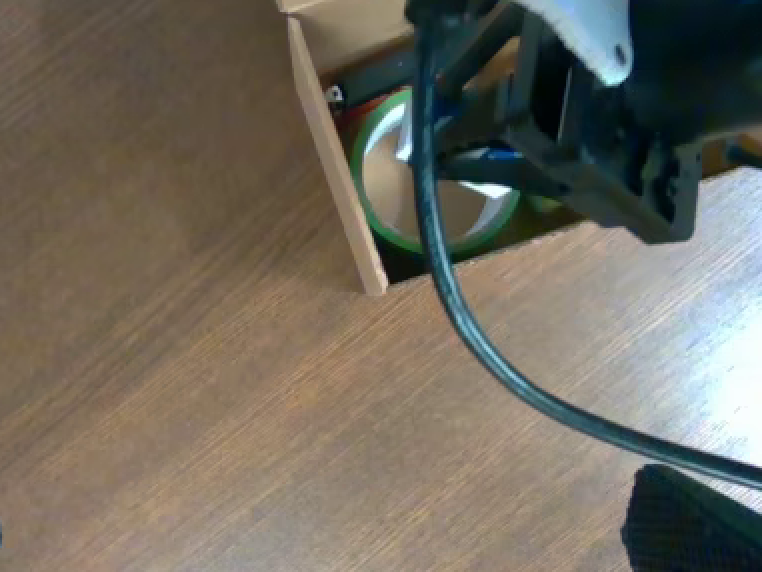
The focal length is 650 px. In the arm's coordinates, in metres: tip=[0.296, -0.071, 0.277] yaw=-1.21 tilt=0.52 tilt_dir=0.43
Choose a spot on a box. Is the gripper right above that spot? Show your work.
Box: pixel (343, 9)
Where the gripper would land: (336, 357)
Gap right in the picture: about 0.003 m
Gap up in the picture: about 0.172 m
Picture right, in the arm's axes = (cos(yaw), sin(yaw)) = (cos(-1.21), sin(-1.21)) = (0.353, -0.936)
Picture up, in the arm's axes = (-sin(yaw), cos(yaw)) = (0.936, 0.353)
Move = gap right * picture right + gap up * picture up = 0.003 * (0.353, -0.936) + 0.172 * (0.936, 0.353) = (0.162, 0.058) m
Goal = tip + move = (0.296, -0.071) + (0.162, 0.058) = (0.458, -0.013) m
Length of the move = sqrt(0.162^2 + 0.058^2) = 0.172 m
Lined up (within 0.02 m)? 0.172 >= 0.02, so no
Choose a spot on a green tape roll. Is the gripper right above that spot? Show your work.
Green tape roll: pixel (379, 135)
Where the gripper would land: (336, 357)
Gap right in the picture: about 0.024 m
Gap up in the picture: about 0.128 m
Picture right, in the arm's axes = (cos(yaw), sin(yaw)) = (cos(-1.21), sin(-1.21)) = (0.353, -0.936)
Picture up, in the arm's axes = (-sin(yaw), cos(yaw)) = (0.936, 0.353)
Move = gap right * picture right + gap up * picture up = 0.024 * (0.353, -0.936) + 0.128 * (0.936, 0.353) = (0.128, 0.023) m
Goal = tip + move = (0.296, -0.071) + (0.128, 0.023) = (0.424, -0.048) m
Length of the move = sqrt(0.128^2 + 0.023^2) = 0.130 m
Lined up (within 0.02 m)? 0.130 >= 0.02, so no
